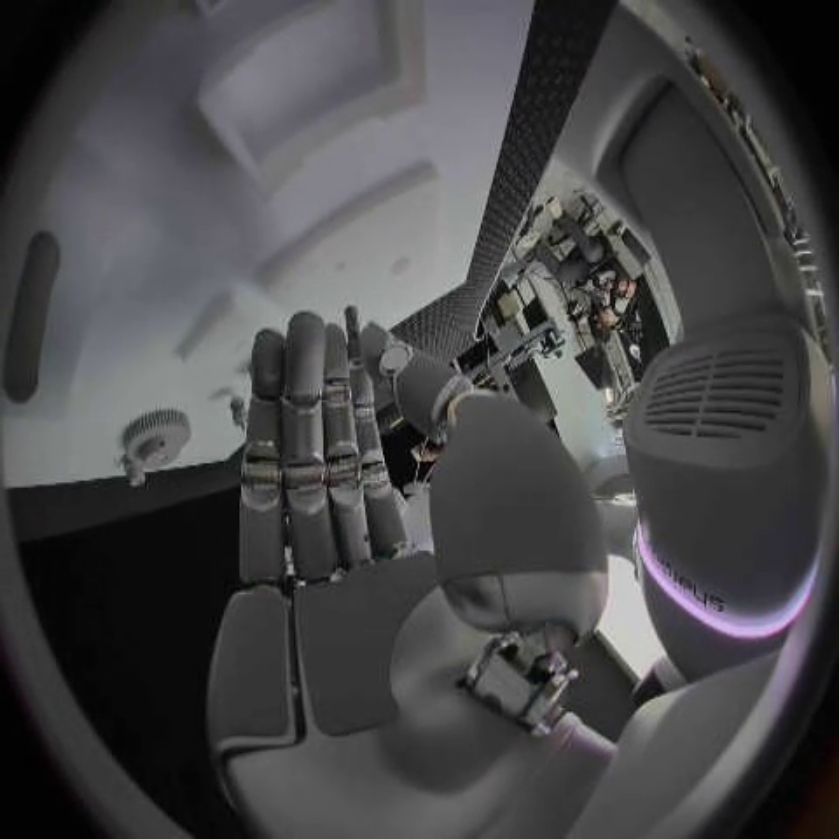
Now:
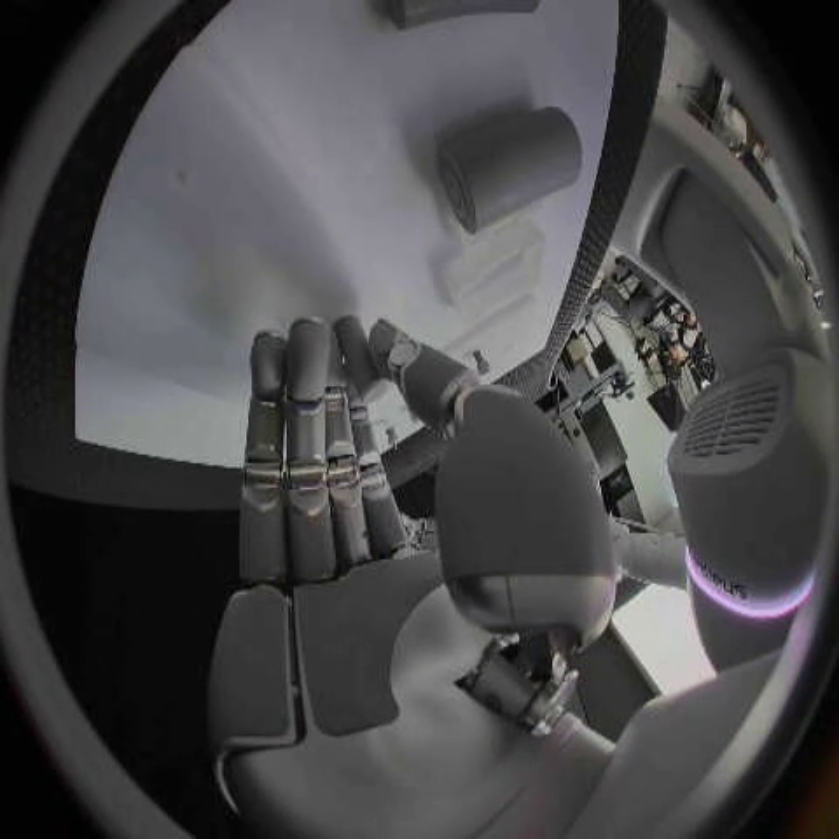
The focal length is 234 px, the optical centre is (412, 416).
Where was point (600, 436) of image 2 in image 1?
[530, 391]
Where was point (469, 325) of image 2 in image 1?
[312, 218]
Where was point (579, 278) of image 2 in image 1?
[516, 178]
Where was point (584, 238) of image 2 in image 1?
[527, 99]
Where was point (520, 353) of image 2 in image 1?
[429, 285]
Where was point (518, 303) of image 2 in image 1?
[407, 181]
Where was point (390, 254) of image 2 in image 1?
out of view
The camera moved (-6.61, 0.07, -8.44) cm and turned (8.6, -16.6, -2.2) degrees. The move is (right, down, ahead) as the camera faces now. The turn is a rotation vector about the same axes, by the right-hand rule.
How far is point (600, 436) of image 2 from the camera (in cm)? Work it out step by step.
Match in image 1: (530, 391)
Lens distortion: too large to triangulate
Estimated depth: about 115.4 cm
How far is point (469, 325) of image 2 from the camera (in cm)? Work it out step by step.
Match in image 1: (312, 218)
Lens distortion: too large to triangulate
Estimated depth: about 19.8 cm
